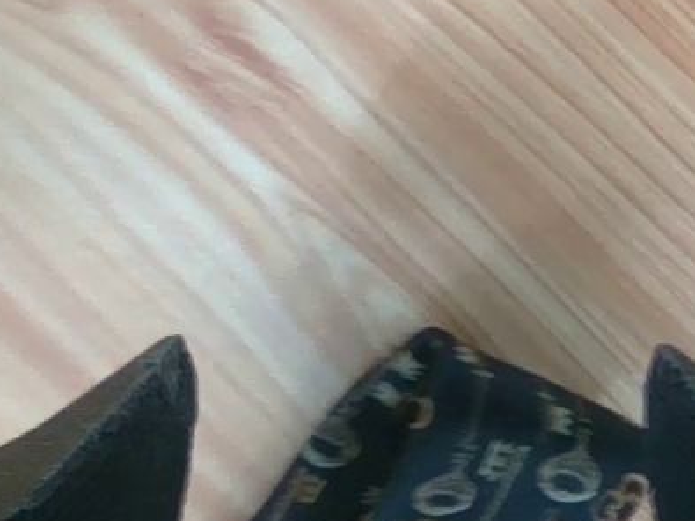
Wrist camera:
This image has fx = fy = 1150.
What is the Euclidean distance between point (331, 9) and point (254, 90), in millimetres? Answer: 18 millimetres
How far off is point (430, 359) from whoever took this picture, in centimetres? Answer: 18.0 centimetres
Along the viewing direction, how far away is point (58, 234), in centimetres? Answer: 19.1 centimetres
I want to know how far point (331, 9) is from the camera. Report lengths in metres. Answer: 0.163 metres
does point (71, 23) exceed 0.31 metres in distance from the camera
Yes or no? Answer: no
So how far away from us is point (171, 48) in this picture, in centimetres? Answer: 17.2 centimetres
